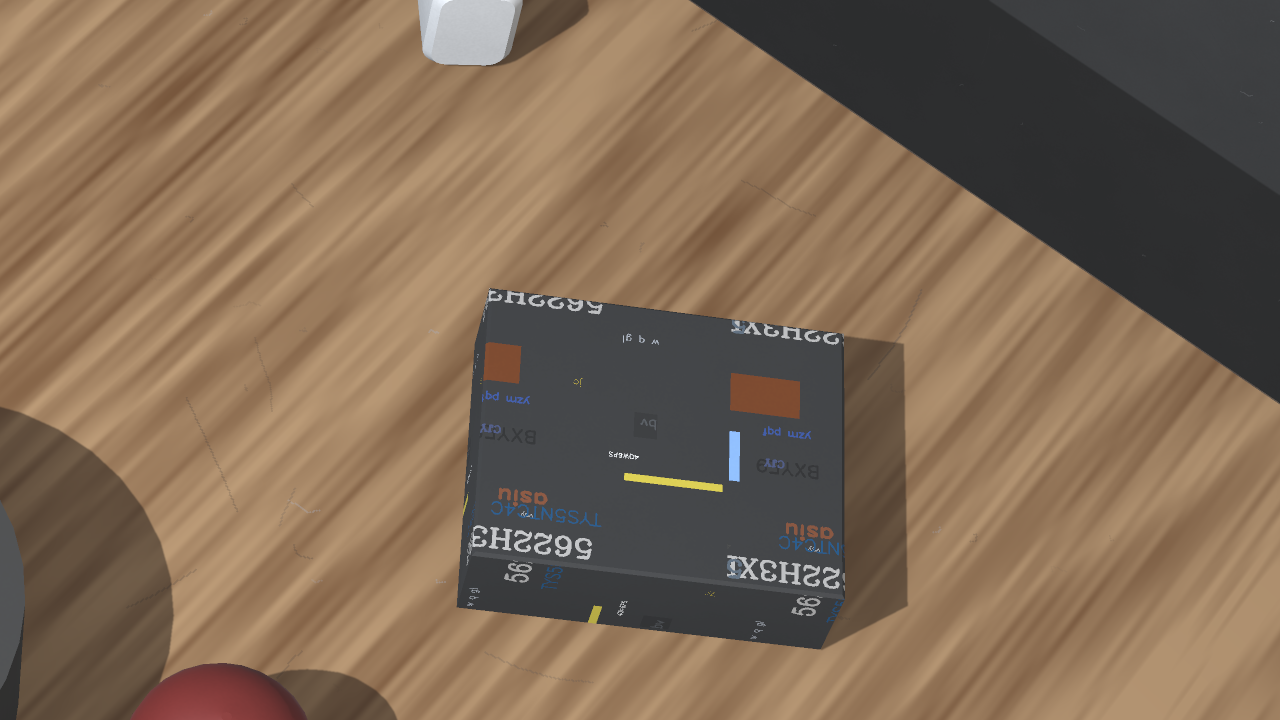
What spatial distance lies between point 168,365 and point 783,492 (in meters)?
0.153

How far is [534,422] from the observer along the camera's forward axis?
0.800 meters

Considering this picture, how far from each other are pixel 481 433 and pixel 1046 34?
58.7cm

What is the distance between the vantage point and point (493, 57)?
0.883 meters

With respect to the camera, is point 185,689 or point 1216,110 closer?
point 185,689

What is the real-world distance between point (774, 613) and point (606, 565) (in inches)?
1.72

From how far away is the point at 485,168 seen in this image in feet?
2.855

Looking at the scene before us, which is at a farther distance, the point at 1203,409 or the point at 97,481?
the point at 1203,409

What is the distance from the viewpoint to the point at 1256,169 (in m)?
1.308

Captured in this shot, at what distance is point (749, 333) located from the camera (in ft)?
2.705

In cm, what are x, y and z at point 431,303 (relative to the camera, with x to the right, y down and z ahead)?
(-5.2, -1.4, 84.5)

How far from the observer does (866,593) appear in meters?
0.823

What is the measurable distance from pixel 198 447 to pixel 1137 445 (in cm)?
23.8

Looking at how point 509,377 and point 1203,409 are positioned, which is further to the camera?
point 1203,409

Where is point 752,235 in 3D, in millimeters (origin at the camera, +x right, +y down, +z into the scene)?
(29, -32, 874)

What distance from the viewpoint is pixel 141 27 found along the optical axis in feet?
2.868

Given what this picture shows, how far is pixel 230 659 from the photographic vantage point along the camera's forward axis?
0.782 meters
